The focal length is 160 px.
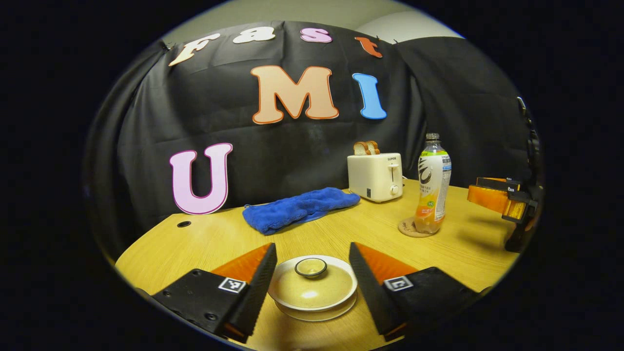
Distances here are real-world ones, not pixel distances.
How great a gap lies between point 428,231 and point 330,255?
0.167 meters

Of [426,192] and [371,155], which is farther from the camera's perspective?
[371,155]

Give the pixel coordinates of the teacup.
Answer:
(312,292)

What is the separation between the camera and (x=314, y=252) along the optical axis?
0.221m

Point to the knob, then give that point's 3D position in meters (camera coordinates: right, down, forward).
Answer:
[310, 266], at (-0.001, 0.086, 0.115)

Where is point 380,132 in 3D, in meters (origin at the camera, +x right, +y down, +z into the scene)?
(0.312, -0.236, 0.640)

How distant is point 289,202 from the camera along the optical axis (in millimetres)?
373

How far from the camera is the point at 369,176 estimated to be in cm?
41.9

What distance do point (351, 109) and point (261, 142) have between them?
0.419 m

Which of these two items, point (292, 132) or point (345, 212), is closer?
point (345, 212)

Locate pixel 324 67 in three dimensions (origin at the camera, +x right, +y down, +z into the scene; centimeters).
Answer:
(6.1, -58.7, 55.4)

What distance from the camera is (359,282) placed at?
89 millimetres

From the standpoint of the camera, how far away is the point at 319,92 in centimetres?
56.6

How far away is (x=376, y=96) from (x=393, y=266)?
0.779 metres

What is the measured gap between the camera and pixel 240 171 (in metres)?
0.535

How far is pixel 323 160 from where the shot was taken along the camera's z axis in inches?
24.49

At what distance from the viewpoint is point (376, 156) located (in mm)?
393

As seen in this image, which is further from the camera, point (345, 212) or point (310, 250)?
point (345, 212)

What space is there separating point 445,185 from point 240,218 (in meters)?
0.486
